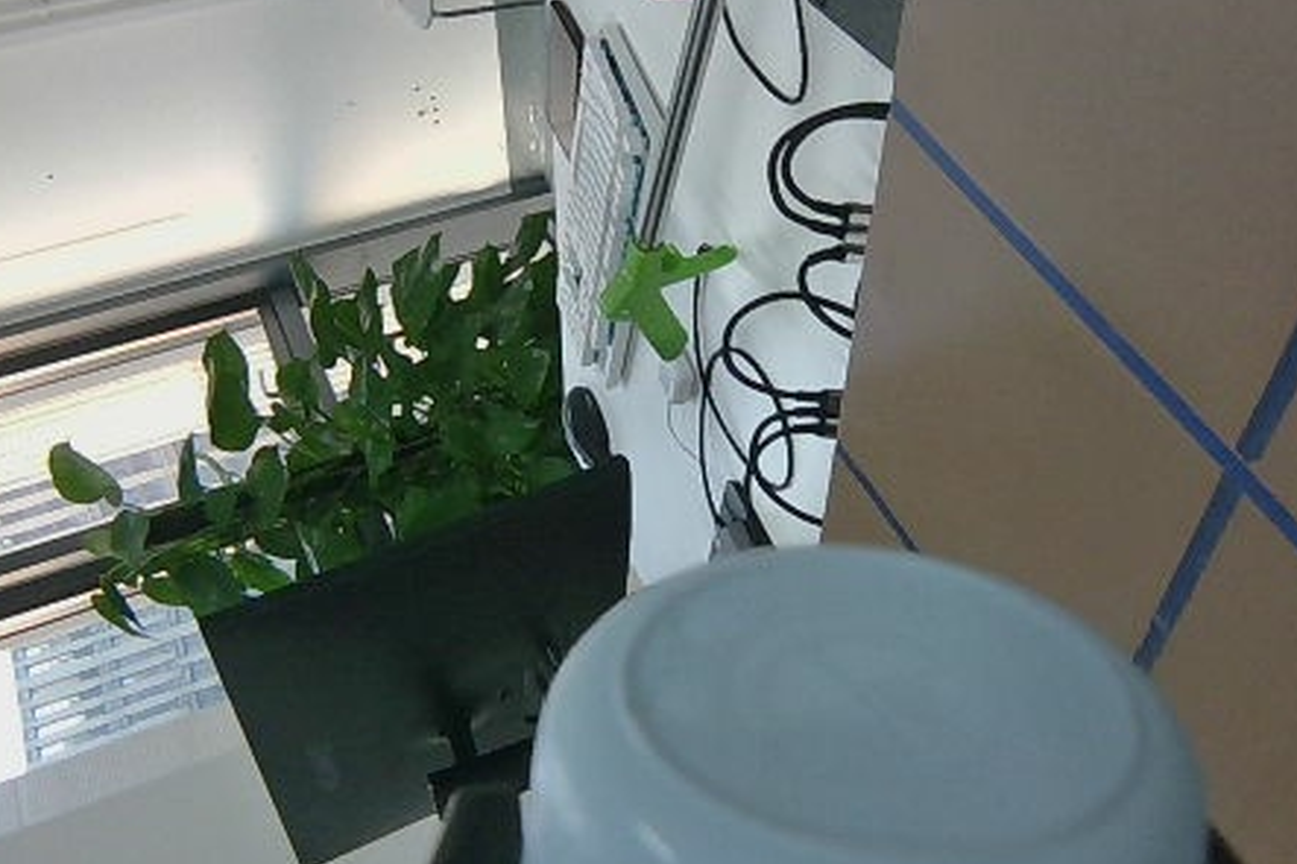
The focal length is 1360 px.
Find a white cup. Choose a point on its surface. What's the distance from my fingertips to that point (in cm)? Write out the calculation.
Where the fingertips would meet: pixel (814, 847), depth ~ 16.0 cm
White cup: pixel (862, 809), depth ~ 10.7 cm
Forward = object depth - fingertip depth = 10.7 - 16.0 = -5.3 cm
Right of the fingertips ~ 0.0 cm
Down from the fingertips ~ -2.2 cm
Straight-line distance = sqrt(forward**2 + right**2 + down**2) = sqrt((-5.3)**2 + 0.0**2 + (-2.2)**2) = 5.7 cm
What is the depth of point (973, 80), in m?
0.564
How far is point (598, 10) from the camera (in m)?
1.176
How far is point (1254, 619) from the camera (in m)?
0.503
